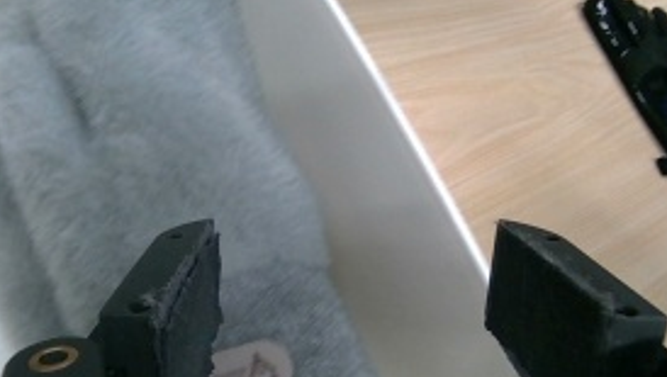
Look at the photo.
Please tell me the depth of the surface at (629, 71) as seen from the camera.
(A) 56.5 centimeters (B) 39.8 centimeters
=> (B) 39.8 centimeters
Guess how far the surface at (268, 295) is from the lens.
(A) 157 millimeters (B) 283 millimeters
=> (A) 157 millimeters
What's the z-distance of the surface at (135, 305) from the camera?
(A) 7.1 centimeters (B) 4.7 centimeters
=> (A) 7.1 centimeters
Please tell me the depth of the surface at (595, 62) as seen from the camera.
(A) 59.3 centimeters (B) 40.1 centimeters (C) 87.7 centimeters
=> (B) 40.1 centimeters
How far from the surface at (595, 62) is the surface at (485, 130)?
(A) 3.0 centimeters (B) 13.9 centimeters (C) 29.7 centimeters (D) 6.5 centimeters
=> (B) 13.9 centimeters
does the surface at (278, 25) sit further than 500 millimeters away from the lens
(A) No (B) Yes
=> (A) No
